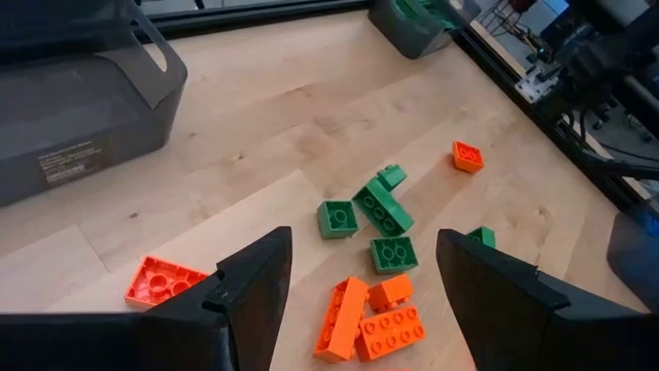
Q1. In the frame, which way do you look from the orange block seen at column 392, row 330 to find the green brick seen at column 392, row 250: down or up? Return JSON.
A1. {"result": "up"}

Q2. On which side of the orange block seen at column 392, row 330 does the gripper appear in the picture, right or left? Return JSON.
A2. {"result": "left"}

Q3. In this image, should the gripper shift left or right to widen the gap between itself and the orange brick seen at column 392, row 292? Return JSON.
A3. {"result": "left"}

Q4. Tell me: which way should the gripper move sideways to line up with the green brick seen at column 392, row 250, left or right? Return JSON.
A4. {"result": "right"}

